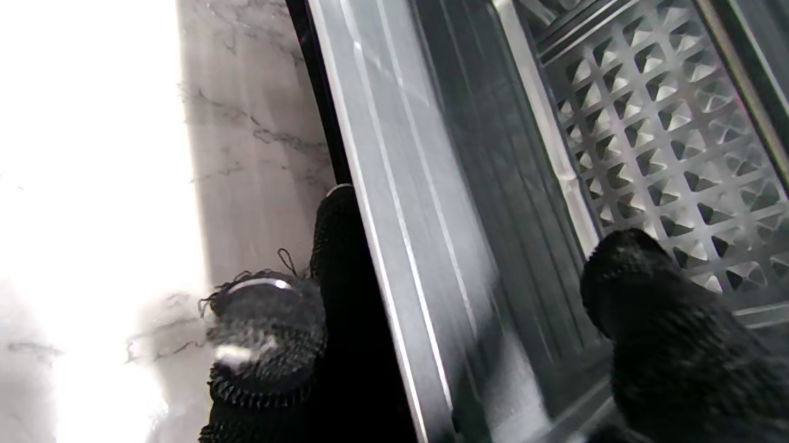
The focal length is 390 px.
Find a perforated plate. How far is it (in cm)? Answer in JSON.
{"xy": [673, 167], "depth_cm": 24.0}
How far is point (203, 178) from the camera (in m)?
0.145
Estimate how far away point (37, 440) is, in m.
0.096
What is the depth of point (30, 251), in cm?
10.6
